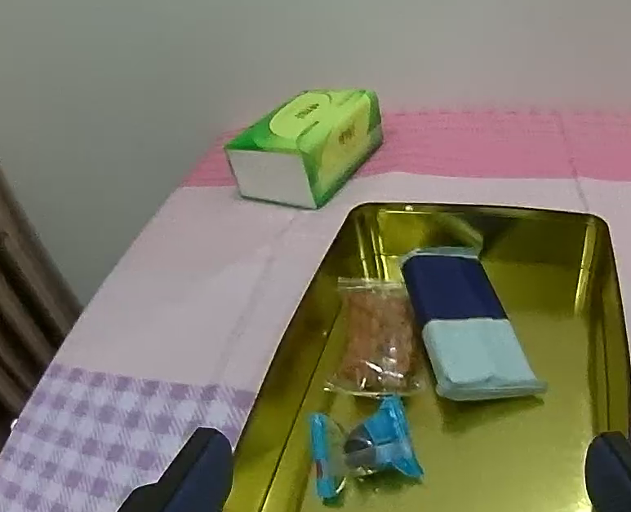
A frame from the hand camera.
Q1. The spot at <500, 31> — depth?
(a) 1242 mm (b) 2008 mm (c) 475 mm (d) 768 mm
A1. c

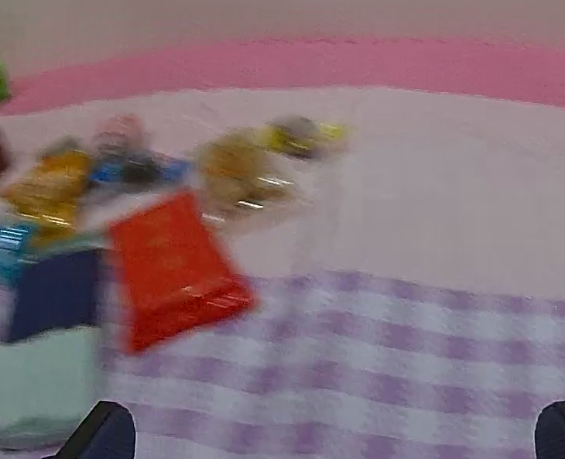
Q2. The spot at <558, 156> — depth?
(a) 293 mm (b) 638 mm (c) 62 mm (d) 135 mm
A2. a

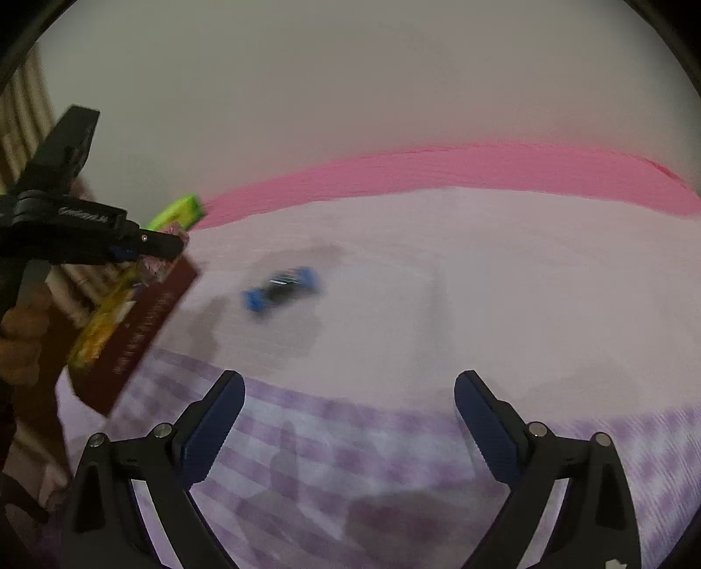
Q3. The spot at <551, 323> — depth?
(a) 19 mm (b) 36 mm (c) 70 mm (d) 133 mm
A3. d

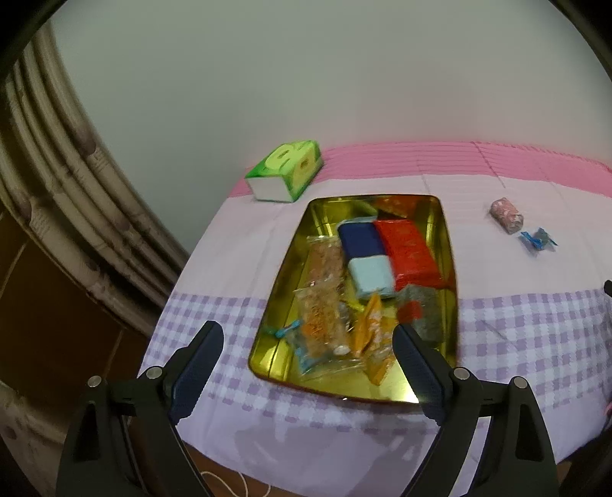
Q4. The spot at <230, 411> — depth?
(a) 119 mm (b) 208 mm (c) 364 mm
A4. b

